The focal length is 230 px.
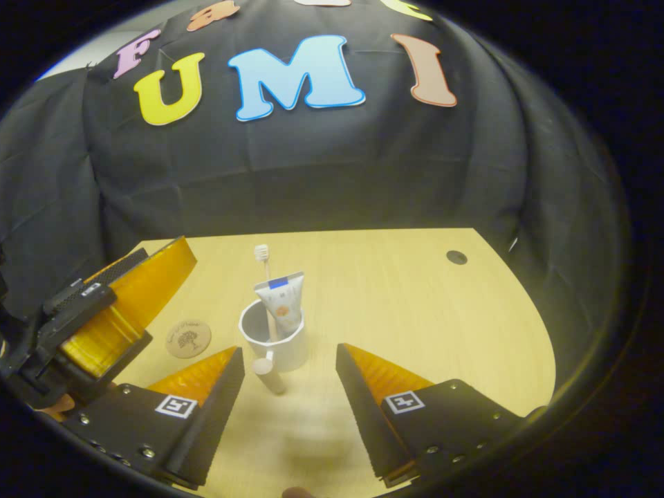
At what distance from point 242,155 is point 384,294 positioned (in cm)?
53.8

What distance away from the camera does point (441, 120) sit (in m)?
0.446

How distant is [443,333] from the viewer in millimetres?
294

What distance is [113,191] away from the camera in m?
0.570

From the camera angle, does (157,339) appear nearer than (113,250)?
Yes

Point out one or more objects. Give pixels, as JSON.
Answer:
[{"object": "cup", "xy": [274, 339]}]

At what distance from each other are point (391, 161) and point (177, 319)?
2.087 ft

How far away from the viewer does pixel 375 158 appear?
1.735 feet

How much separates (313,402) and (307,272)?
0.281 metres

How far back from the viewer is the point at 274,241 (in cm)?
56.0

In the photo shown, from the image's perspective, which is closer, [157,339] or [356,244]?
[157,339]

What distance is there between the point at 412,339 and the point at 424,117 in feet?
1.872

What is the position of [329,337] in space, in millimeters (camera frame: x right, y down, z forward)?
(1, 147, 305)

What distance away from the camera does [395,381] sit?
93mm

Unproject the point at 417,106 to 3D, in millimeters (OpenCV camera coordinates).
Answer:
(246, -413, 430)

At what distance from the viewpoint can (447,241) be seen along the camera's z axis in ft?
1.730

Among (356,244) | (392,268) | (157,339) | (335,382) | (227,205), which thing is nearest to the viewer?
(335,382)

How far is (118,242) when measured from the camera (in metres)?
0.625
